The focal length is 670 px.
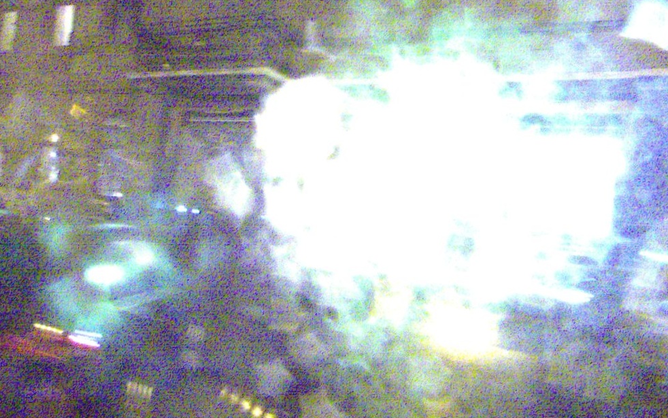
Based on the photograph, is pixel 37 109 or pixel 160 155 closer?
pixel 160 155

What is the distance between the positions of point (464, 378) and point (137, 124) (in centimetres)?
1402

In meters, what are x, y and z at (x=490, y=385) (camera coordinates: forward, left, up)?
(3.42, -0.80, -0.88)

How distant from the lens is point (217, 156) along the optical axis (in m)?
16.8

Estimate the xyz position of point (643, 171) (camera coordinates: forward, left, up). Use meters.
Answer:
(10.40, -4.69, 0.54)

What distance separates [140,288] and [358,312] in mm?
2715

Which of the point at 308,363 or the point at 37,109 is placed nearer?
the point at 308,363

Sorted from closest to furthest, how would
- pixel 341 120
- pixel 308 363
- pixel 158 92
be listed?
pixel 308 363, pixel 341 120, pixel 158 92

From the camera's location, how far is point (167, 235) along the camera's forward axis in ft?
33.8

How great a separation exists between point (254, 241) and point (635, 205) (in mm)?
5776

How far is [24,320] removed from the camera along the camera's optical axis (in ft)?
10.2

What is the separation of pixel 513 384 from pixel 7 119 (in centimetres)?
1859

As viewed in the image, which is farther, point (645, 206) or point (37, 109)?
point (37, 109)

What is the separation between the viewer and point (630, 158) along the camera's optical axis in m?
10.4

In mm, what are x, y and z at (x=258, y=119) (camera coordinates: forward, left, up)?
(13990, 1584, 1750)

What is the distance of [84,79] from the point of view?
56.5 feet

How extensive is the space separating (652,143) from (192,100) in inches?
361

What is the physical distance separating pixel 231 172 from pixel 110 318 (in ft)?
35.7

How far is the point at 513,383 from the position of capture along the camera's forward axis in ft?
11.3

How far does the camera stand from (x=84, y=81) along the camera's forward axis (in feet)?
56.3

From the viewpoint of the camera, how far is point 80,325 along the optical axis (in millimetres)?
3224

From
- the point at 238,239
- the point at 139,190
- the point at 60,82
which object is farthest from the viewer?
the point at 60,82

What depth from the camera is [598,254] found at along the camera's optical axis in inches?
413
